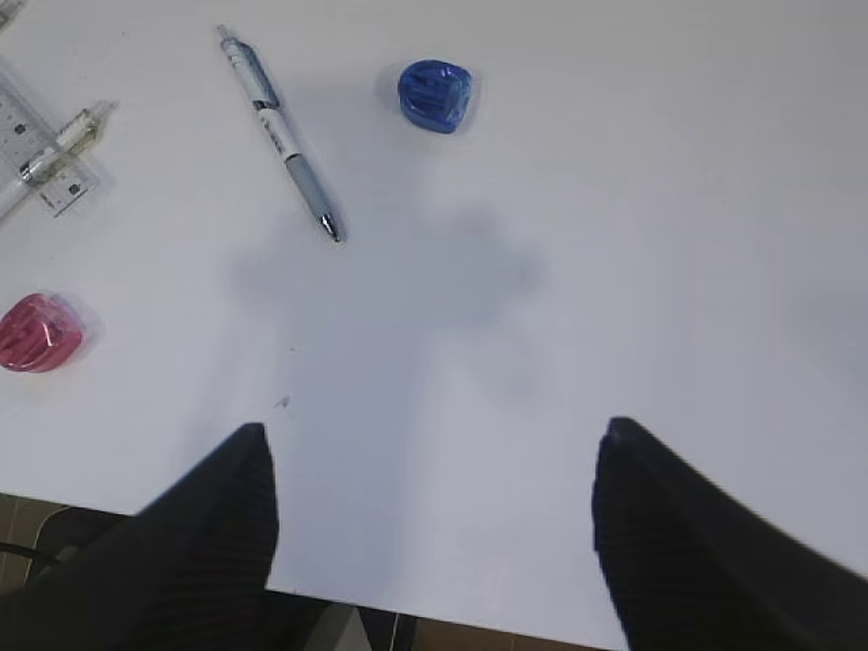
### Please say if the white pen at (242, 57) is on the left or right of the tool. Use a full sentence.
To center on the white pen at (242, 57), the arm must translate left.

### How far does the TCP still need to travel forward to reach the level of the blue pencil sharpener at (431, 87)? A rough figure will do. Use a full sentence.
Counting only the direction the gripper points, the blue pencil sharpener at (431, 87) is ahead of the jaw tips by 30 cm.

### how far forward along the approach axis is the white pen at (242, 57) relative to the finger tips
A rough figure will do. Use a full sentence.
In the gripper's forward direction, the gap from the tips to the white pen at (242, 57) measures 32 cm.

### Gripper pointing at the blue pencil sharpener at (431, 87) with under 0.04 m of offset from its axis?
Yep.

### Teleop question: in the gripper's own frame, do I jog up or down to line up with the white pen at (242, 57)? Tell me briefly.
Move up.

